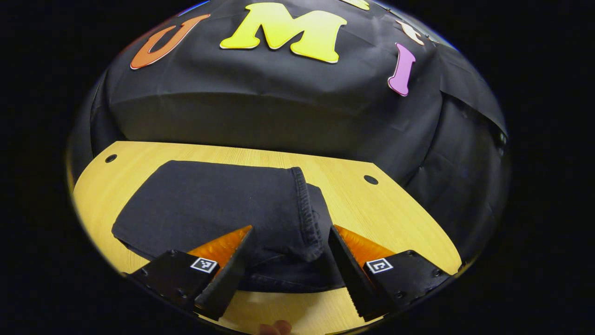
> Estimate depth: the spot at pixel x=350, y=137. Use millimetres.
Estimated at 517 mm.
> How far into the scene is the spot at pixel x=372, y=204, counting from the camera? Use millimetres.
Somewhere near 332 mm.
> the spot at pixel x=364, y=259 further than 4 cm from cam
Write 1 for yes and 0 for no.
1
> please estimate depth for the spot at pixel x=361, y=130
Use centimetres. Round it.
Maybe 51 cm.
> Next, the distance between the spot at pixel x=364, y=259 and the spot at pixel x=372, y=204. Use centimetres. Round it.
Somewhere around 29 cm.
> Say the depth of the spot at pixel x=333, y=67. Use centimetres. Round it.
The depth is 34 cm.
